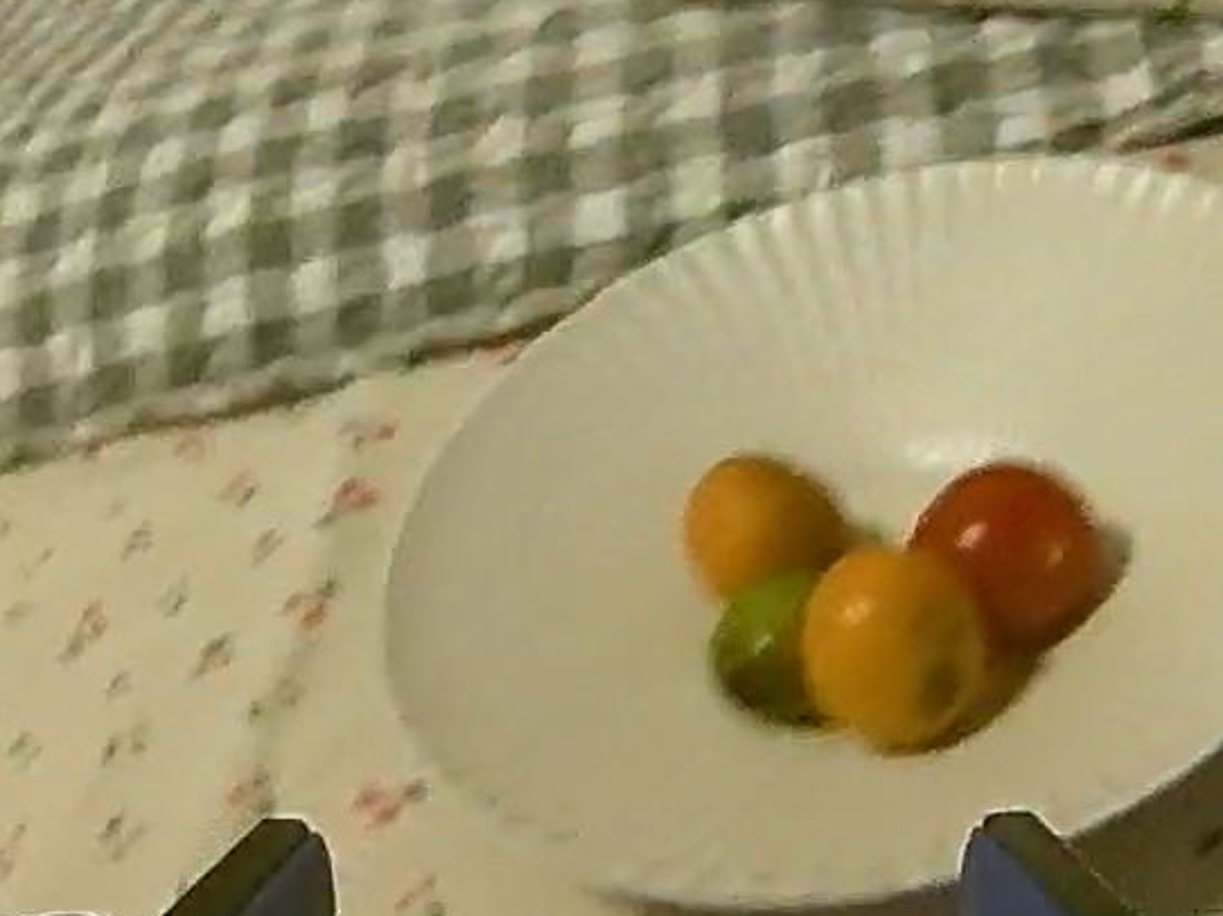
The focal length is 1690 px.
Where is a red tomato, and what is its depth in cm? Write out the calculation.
Pixel: (1016, 531)
Endpoints: (958, 478), (1082, 619)
Size in the image = √((1082 − 958)² + (619 − 478)²) = 188 px
Physical size ≈ 3.7 cm
Depth = focal length × physical size / size in the image = 1690 × 3.7 / 188 = 33.3 cm
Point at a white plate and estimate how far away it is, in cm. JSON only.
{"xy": [1129, 328], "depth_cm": 36.4}
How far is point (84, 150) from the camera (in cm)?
57.5
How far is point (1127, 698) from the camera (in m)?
0.29
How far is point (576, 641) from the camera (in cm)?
35.7
